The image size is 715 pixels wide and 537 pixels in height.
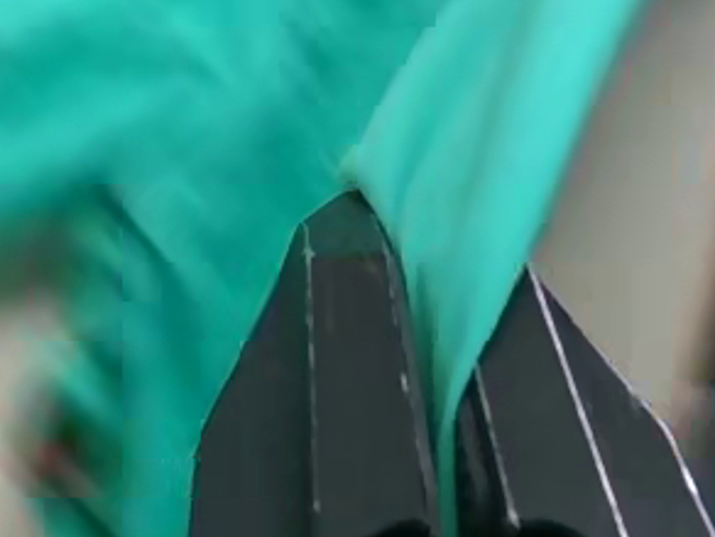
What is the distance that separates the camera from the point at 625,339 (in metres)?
0.240

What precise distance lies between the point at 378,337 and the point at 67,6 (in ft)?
0.636

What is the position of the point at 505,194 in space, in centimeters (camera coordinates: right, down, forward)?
(1.1, -0.6, 7.7)

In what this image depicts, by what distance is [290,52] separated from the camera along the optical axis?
9.36 inches

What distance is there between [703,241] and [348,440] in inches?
8.46

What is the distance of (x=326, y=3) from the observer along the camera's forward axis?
9.78 inches

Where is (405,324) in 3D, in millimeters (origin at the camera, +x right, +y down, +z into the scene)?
(3, 4, 71)

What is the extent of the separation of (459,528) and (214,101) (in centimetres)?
17.3

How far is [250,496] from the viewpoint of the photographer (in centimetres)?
6.2

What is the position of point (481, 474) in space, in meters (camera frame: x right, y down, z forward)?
(0.008, 0.013, 0.065)

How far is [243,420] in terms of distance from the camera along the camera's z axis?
66mm

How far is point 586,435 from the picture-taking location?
0.066m

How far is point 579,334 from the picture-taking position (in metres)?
0.071

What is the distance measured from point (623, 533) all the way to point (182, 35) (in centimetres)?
20.0

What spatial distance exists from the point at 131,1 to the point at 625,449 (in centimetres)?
20.7

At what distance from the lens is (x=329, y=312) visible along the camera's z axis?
0.071 m

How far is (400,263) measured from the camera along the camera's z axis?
3.08 inches
